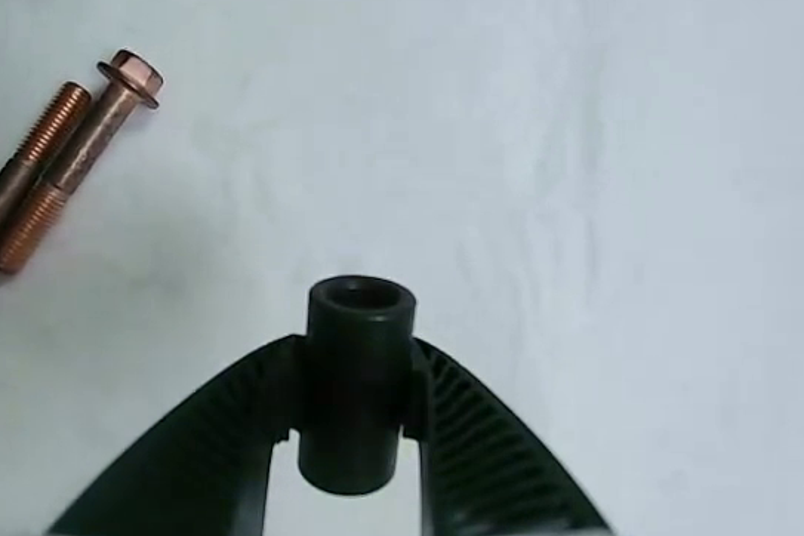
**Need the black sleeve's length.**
43 mm.

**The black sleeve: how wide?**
22 mm.

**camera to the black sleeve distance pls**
122 mm.

